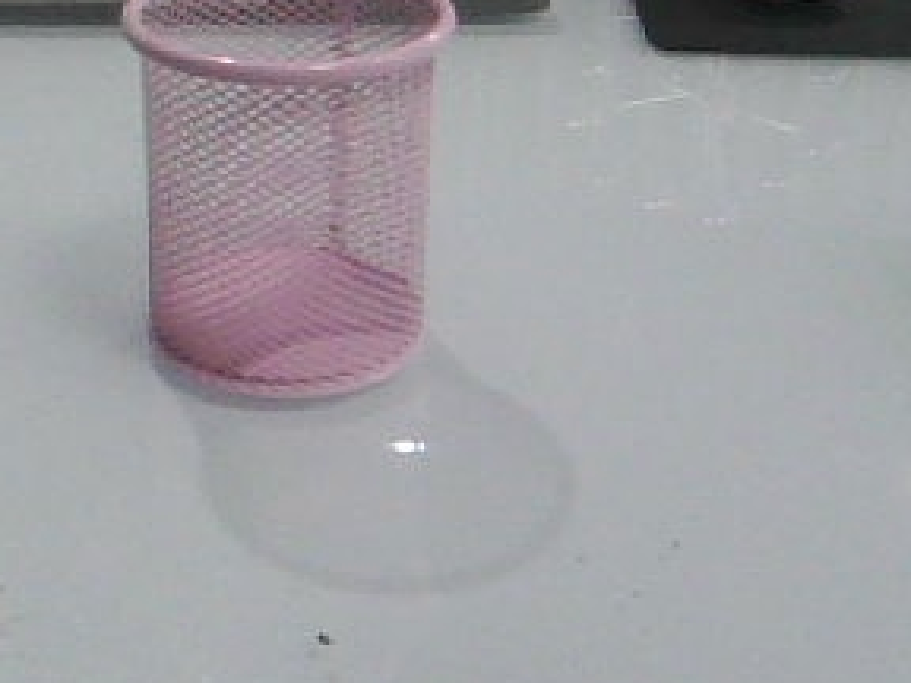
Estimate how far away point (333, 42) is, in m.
0.460
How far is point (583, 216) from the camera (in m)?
0.526
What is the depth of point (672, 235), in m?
0.513
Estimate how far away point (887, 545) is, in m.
0.368
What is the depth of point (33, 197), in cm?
54.6
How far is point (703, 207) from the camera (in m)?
0.530
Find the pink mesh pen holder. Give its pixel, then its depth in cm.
(292, 102), 38.5 cm
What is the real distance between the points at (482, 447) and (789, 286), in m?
0.138
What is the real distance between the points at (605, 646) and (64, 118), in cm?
33.5
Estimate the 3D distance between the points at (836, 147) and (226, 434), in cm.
28.8
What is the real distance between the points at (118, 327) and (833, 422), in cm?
20.3
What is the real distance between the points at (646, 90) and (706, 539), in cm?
28.8
